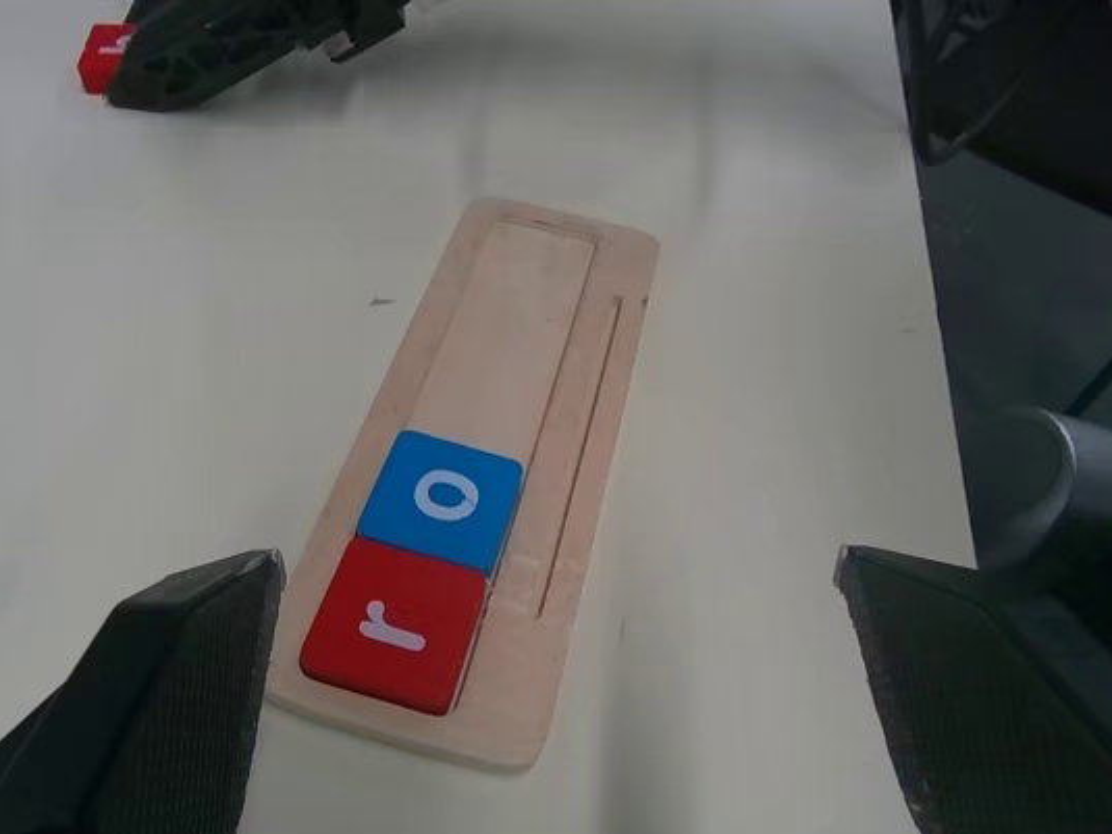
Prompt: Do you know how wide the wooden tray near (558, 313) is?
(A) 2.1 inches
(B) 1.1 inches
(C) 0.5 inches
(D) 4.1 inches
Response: (A)

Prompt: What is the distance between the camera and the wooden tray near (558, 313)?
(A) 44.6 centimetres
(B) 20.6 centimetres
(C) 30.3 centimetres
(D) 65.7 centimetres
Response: (B)

